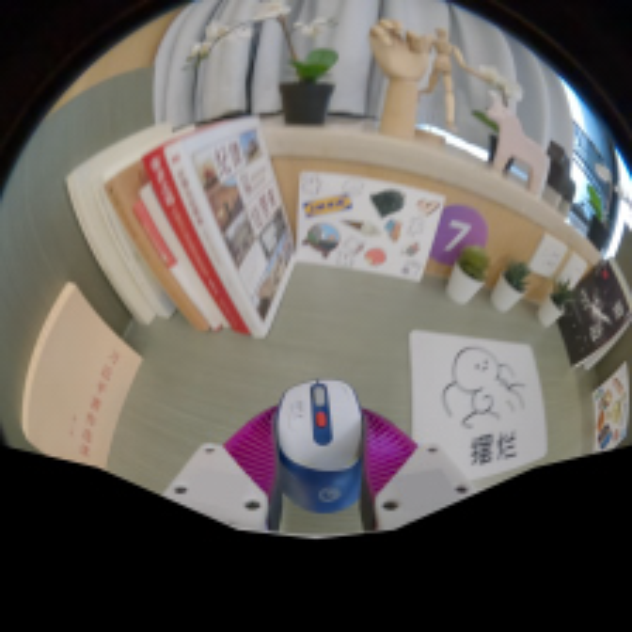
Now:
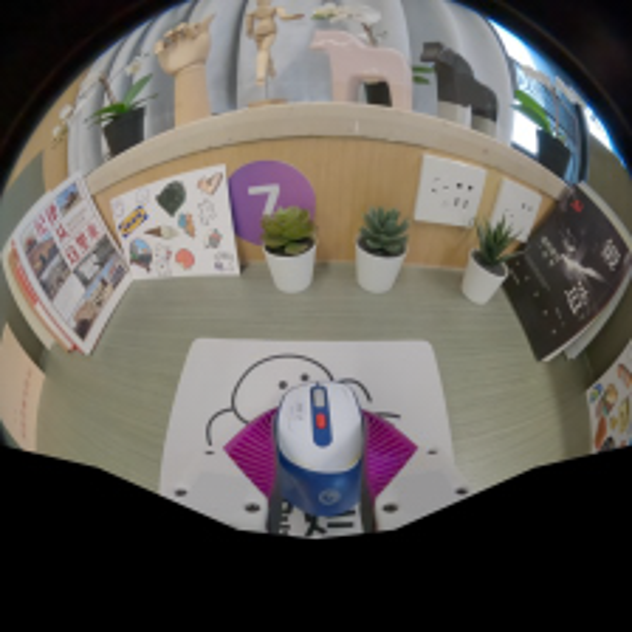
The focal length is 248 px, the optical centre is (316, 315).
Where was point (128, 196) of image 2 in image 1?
[333, 178]
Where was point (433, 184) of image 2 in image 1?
[543, 251]
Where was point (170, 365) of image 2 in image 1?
[394, 352]
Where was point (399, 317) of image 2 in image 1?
[515, 330]
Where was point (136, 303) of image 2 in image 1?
[319, 288]
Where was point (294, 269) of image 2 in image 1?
[474, 289]
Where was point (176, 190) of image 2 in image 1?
[395, 198]
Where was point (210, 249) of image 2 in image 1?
[404, 256]
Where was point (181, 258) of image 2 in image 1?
[372, 255]
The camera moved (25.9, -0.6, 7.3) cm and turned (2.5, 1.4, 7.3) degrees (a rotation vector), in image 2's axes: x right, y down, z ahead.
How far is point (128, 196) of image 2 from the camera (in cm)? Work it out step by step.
Same point in image 1: (333, 178)
Lens distortion: too large to triangulate
Depth ≈ 23.7 cm
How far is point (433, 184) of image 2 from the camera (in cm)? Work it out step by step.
Same point in image 1: (543, 251)
Lens distortion: too large to triangulate
Depth ≈ 23.3 cm
